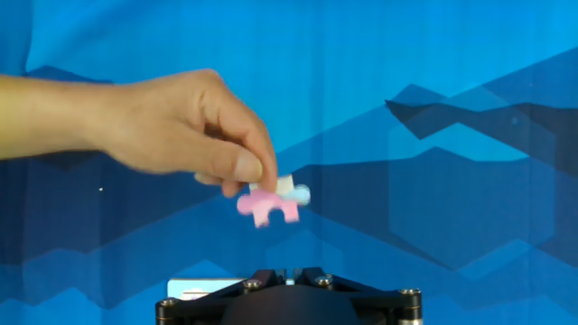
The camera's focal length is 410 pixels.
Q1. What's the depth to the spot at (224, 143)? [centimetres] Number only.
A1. 24.2

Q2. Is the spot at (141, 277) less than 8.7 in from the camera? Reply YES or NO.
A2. NO

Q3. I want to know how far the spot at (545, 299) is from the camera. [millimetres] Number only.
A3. 425

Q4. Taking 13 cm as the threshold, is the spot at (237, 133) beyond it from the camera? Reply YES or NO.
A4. YES

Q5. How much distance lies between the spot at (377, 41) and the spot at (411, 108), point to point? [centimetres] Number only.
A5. 7.5

